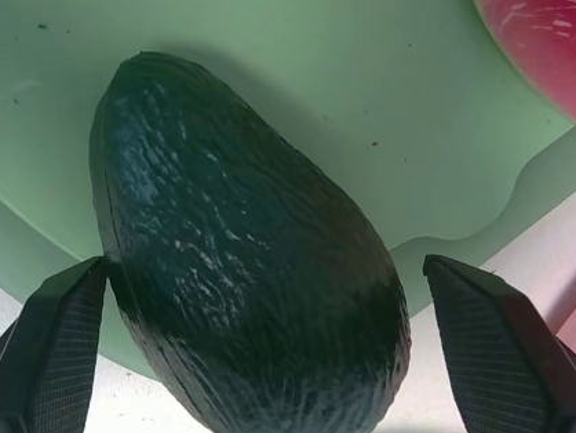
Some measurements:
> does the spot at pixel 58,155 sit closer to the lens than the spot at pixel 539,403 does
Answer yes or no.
No
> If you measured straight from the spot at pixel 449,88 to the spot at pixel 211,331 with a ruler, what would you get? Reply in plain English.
Straight-line distance, the spot at pixel 449,88 to the spot at pixel 211,331: 3.9 inches.
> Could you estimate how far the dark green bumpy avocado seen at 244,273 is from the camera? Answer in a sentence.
The distance between the lens and the dark green bumpy avocado seen at 244,273 is 3.9 inches.
